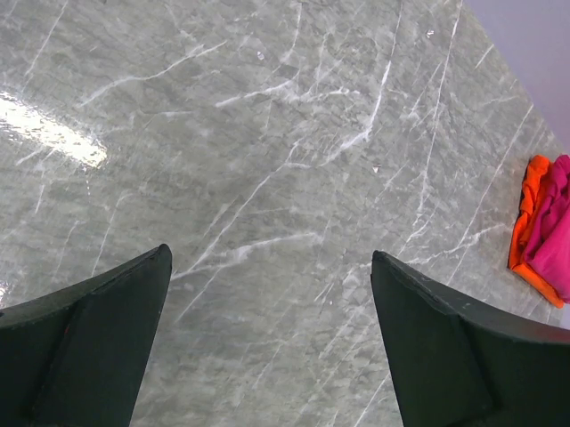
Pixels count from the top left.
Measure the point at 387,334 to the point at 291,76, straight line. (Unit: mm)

276 mm

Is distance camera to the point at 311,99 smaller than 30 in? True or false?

true

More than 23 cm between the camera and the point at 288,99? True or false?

true

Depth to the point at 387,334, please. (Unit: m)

0.126 m

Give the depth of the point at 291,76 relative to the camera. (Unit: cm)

33.5 cm

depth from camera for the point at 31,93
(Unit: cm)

23.0 cm

